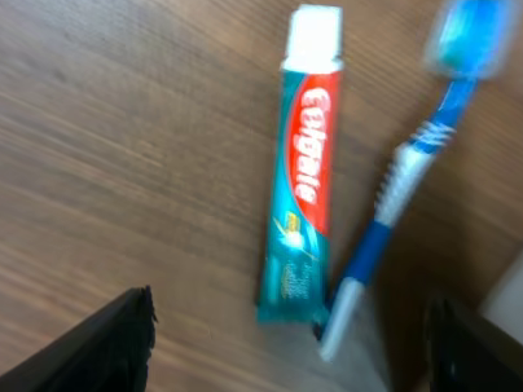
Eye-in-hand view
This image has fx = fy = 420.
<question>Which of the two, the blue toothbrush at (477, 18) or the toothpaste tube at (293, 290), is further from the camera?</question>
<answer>toothpaste tube</answer>
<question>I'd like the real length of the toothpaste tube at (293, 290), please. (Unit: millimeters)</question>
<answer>142</answer>
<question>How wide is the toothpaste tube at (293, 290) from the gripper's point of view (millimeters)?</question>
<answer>23</answer>
